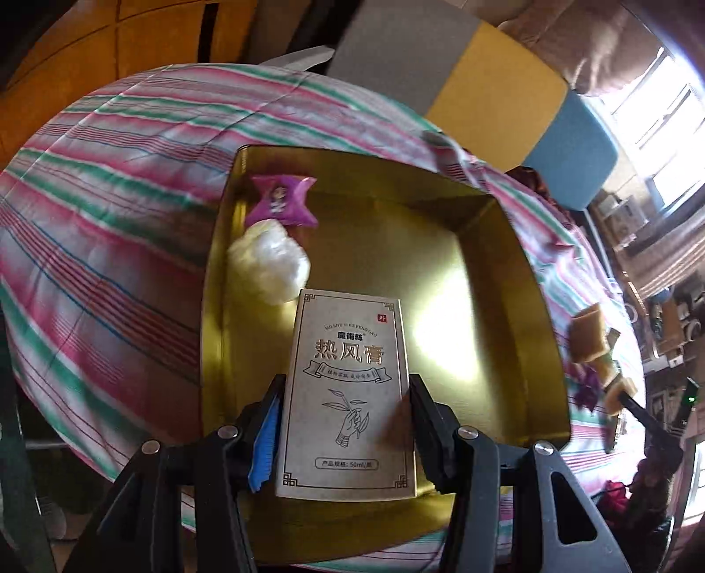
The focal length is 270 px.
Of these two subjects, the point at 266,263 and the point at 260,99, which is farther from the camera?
the point at 260,99

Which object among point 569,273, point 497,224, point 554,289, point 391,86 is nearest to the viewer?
point 497,224

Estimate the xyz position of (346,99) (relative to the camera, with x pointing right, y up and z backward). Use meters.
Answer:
(-0.001, 0.333, -0.340)

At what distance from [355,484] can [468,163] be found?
45.2 cm

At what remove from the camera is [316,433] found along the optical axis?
91 mm

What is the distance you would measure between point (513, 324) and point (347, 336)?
0.215m

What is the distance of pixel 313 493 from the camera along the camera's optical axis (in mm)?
77

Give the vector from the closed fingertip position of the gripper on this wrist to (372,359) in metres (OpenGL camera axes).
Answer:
(0.011, 0.013, 0.016)

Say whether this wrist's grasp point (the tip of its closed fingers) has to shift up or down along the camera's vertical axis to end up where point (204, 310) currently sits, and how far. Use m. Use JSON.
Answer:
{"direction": "up", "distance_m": 0.033}

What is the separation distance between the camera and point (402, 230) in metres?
0.254

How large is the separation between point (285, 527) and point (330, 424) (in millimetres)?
105

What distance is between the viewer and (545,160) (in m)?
0.672

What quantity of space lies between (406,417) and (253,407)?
0.060 m

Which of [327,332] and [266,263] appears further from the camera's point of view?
[266,263]

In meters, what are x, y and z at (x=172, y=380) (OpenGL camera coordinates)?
(-0.112, -0.047, -0.144)

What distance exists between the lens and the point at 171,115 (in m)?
0.242

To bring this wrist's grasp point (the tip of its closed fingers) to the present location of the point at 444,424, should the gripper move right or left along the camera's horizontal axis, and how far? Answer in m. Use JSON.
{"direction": "right", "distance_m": 0.034}

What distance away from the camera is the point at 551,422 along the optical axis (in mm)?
182

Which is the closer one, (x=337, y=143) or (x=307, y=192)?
(x=307, y=192)

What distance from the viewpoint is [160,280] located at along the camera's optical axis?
0.166 m

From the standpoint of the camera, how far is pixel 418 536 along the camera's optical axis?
105 millimetres

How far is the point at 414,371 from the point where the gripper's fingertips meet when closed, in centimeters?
8.7

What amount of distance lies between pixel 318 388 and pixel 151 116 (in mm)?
423

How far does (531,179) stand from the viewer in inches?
21.49

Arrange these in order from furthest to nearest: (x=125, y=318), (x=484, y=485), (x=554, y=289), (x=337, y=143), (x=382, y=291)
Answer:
(x=554, y=289) → (x=337, y=143) → (x=382, y=291) → (x=125, y=318) → (x=484, y=485)

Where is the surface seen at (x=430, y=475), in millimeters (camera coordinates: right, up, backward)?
(27, -54, -73)

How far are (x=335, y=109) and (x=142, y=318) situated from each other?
371 millimetres
